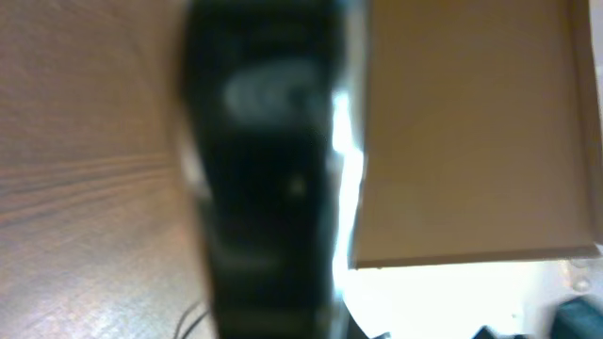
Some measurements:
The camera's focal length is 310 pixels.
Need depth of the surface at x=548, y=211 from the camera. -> 0.764 m.
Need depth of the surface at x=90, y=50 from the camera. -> 0.294 m.
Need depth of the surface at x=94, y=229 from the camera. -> 0.265 m.
